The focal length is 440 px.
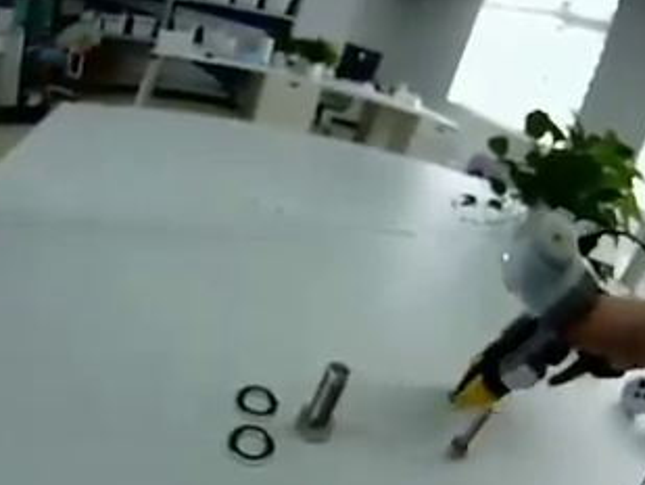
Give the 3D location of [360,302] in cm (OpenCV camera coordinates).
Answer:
(4.6, 7.2, 53.4)

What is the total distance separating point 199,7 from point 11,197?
15.958 feet

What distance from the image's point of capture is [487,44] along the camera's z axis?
3700mm

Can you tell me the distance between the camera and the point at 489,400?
0.39 metres

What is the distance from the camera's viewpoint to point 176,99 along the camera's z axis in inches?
184.89

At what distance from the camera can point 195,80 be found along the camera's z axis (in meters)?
4.90

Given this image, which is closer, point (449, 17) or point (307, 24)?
point (449, 17)

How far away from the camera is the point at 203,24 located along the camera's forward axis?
179.97 inches

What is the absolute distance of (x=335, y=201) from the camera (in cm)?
82.2

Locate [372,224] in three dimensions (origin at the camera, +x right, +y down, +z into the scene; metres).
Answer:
(0.088, -0.032, 0.774)

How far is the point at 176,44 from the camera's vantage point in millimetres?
2609

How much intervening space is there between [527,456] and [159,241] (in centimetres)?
48.7

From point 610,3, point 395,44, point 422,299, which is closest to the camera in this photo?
point 422,299

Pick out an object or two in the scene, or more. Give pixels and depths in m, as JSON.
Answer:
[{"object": "stud", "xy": [324, 398], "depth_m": 0.316}]

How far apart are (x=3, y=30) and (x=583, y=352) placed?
4.63 meters

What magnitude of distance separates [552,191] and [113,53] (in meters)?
4.88

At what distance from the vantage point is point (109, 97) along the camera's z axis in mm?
4030

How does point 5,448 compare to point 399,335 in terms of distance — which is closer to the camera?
point 5,448
